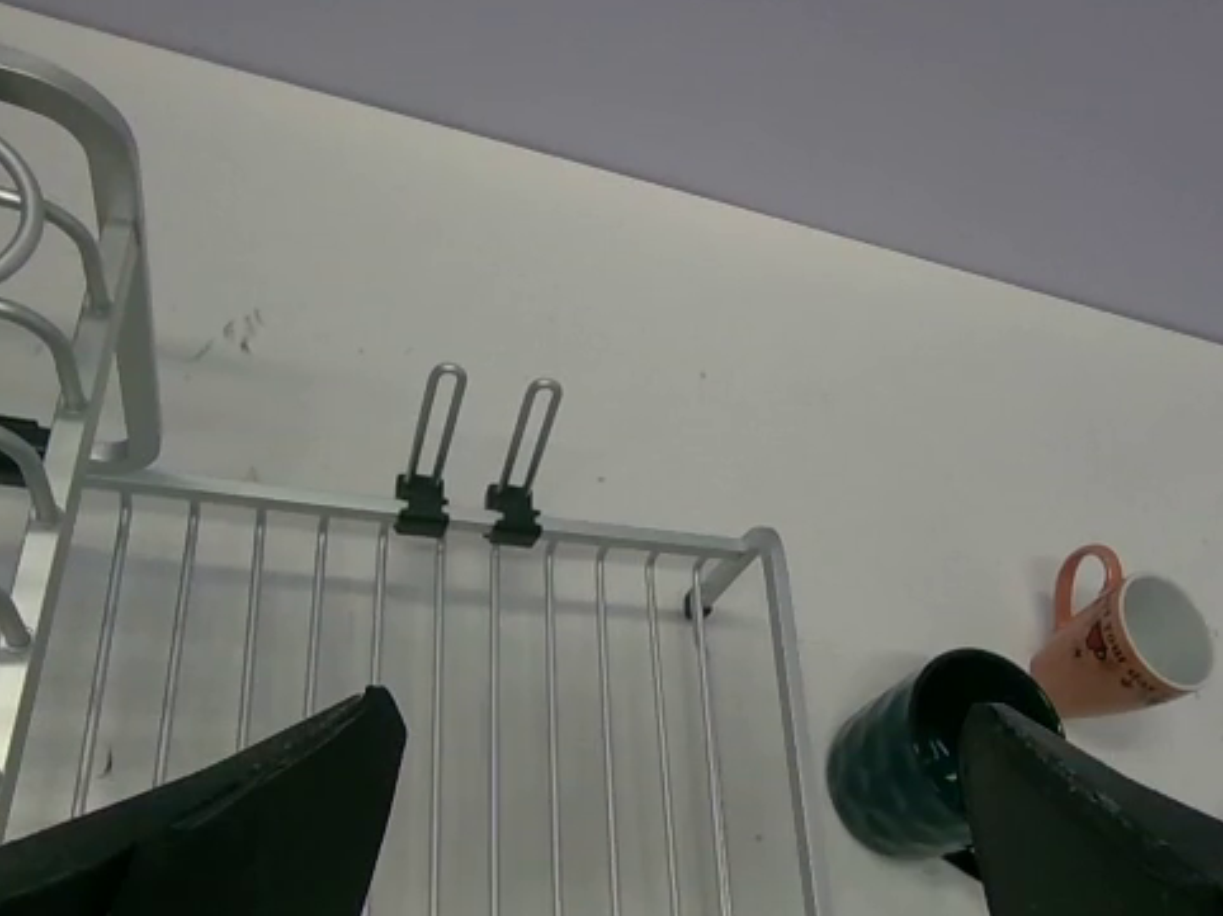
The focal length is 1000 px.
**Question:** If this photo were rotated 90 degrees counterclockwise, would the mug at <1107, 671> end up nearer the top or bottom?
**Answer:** top

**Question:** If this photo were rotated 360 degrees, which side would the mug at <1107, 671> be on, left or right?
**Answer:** right

